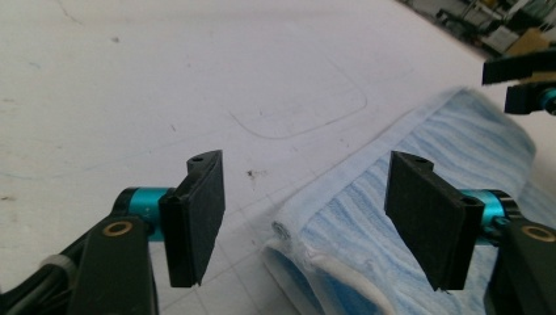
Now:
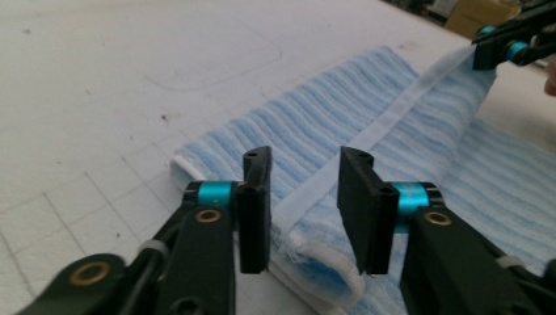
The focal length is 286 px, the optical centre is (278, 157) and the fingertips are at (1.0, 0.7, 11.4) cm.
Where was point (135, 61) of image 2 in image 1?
[220, 91]
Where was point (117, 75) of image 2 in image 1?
[202, 108]
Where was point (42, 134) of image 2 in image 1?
[126, 180]
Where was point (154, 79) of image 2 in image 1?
[239, 119]
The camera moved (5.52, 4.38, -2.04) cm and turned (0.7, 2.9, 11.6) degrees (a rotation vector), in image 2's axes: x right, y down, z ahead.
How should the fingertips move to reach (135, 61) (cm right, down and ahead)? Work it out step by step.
Match in image 1: (220, 91)
Lens distortion: small
Corrected for the turn = (220, 91) rotated by (-0.7, -2.9, -11.6) degrees = (193, 108)
Parallax in x = 193 - 135 = 58 px
Pixels from centre = 193 - 278 = -85 px
Depth = (focal length · move right - pixels from centre · move ahead) / parallax = (286 · 5.52 - (-85) · (-2.04)) / 58 = (1578.72 - 173.4) / 58 = 1405.32 / 58 = 24.2 cm
Right of the camera ≈ -12.1 cm
Down from the camera ≈ -8.3 cm
From the fingertips = (right, down, depth) - fingertips = (-12.1, -8.3, 24.2) - (1.0, 0.7, 11.4) = (-13.1, -9.0, 12.8) cm
Between the fingers? no
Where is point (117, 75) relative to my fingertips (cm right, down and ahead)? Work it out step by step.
Match in image 1: (202, 108)
Lens distortion: small
Corrected for the turn = (202, 108) rotated by (-0.7, -2.9, -11.6) degrees = (178, 129)
Parallax in x = 178 - 117 = 61 px
Pixels from centre = 178 - 278 = -100 px
Depth = (focal length · move right - pixels from centre · move ahead) / parallax = (286 · 5.52 - (-100) · (-2.04)) / 61 = (1578.72 - 204) / 61 = 1374.72 / 61 = 22.5 cm
Right of the camera = (x - centre x) · depth / focal length = (117 - 278) · 22.5 / 286 = -12.7 cm
Down from the camera = (y - centre y) · depth / focal length = (75 - 157) · 22.5 / 286 = -6.5 cm
From the fingertips = (right, down, depth) - fingertips = (-12.7, -6.5, 22.5) - (1.0, 0.7, 11.4) = (-13.7, -7.2, 11.1) cm
Between the fingers? no
